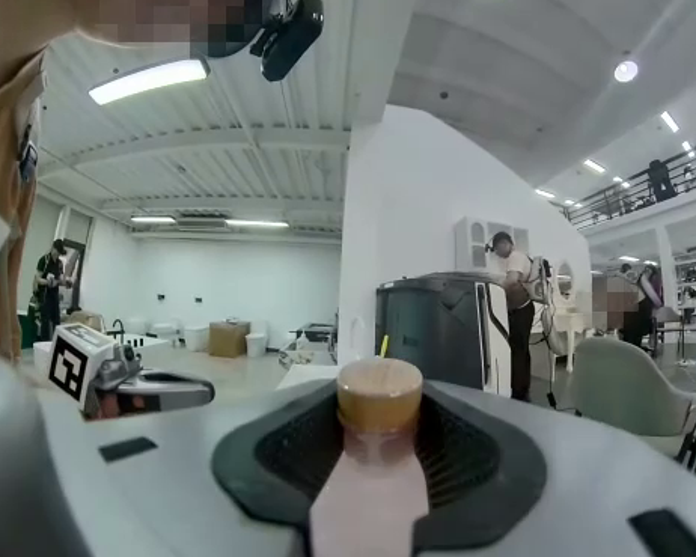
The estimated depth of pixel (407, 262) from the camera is 2.39 metres.
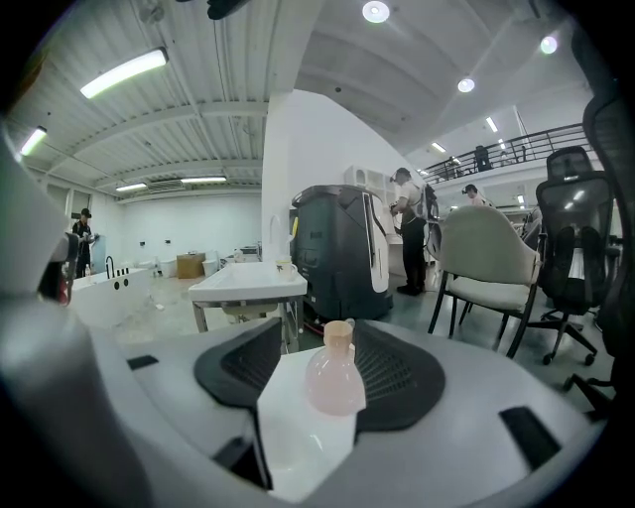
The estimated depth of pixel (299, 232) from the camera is 1.21 metres.
